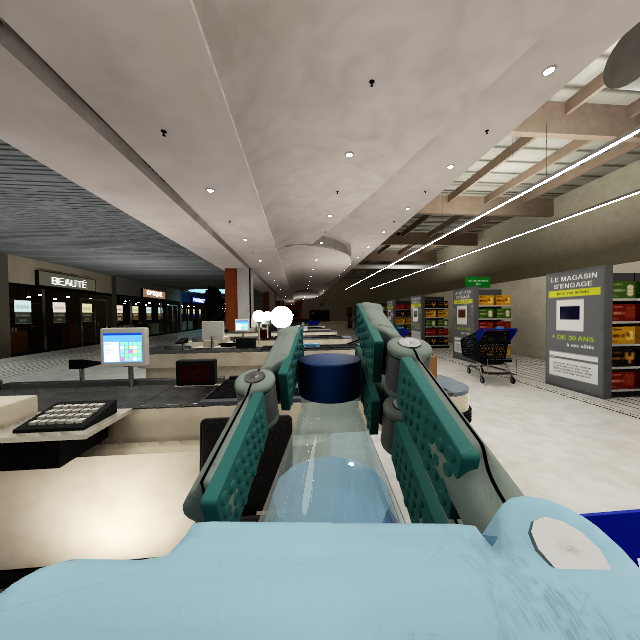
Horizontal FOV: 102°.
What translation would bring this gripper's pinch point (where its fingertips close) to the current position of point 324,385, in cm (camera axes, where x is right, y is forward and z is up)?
(-0.3, -1.9, -1.0)

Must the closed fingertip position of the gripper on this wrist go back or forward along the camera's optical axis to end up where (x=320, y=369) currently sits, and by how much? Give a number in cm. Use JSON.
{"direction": "back", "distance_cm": 1.9}

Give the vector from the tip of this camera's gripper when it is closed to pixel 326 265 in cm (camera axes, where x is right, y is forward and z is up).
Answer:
(31.2, 1236.4, 267.3)

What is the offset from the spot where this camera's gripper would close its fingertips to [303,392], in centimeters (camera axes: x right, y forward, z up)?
(-1.2, -1.3, -1.5)

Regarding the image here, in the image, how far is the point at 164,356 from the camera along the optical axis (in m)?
3.583

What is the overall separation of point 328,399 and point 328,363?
1.5 cm

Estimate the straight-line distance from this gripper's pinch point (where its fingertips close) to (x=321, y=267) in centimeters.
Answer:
1315.8

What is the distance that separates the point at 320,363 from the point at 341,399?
0.018 meters

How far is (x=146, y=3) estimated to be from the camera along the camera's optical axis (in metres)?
1.492

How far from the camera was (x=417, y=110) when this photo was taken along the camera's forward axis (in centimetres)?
308.6

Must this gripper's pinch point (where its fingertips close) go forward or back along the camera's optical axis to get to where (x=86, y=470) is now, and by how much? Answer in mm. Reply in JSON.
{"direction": "forward", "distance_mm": 1205}

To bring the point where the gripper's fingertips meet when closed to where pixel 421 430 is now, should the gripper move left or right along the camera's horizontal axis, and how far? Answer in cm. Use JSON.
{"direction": "right", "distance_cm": 2.1}

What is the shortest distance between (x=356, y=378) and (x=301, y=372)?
0.025 metres

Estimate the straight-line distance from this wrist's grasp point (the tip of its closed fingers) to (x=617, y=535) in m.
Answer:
0.549

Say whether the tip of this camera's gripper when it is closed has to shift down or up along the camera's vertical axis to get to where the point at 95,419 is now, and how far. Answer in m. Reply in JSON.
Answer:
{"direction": "down", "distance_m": 0.466}

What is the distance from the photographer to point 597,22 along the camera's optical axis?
8.217 feet

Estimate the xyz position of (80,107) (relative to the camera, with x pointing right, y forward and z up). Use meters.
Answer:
(-2.176, 2.331, 1.931)

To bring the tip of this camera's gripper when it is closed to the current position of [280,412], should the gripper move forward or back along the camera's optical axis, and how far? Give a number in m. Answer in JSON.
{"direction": "forward", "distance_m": 1.407}

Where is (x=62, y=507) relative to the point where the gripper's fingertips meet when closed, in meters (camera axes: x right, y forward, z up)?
(-1.339, 1.200, -0.953)

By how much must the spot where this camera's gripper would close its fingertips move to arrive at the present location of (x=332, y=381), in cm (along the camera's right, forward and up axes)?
(0.1, -1.9, -0.8)
